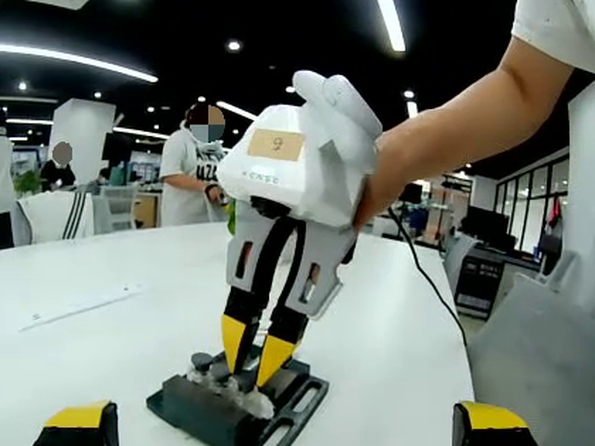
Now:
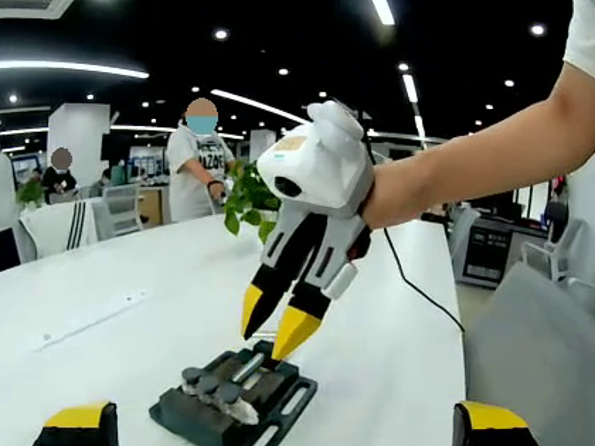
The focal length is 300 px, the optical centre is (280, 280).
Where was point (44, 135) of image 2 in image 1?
[48, 128]
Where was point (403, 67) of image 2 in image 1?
[408, 94]
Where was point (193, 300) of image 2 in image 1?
[193, 297]
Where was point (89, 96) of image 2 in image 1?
[97, 94]
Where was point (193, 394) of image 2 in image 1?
[201, 382]
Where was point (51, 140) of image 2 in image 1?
[54, 134]
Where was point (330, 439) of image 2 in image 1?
[346, 440]
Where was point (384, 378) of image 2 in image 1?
[394, 383]
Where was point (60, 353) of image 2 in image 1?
[49, 334]
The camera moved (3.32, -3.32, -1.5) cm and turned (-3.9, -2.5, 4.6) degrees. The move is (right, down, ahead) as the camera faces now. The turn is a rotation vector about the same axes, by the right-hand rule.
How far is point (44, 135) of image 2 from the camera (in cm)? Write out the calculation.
Match in image 1: (48, 128)
Lens distortion: too large to triangulate
Depth by eye ≈ 405.8 cm
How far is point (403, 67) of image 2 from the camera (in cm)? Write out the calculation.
Match in image 1: (408, 94)
Lens distortion: too large to triangulate
Depth by eye ≈ 318.4 cm
